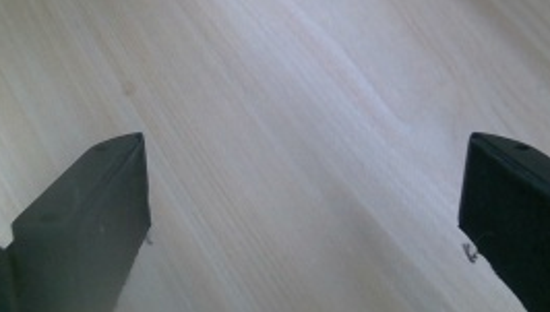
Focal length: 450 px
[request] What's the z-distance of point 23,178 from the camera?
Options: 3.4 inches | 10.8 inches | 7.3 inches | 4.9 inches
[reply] 7.3 inches
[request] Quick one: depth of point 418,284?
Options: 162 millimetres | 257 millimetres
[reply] 162 millimetres
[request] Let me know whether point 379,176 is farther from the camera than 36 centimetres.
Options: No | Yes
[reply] No
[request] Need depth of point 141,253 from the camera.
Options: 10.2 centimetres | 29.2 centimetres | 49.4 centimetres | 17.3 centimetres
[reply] 17.3 centimetres
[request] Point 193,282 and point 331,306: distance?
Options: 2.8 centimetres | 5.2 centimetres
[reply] 5.2 centimetres
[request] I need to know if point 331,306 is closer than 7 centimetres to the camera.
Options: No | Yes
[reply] No
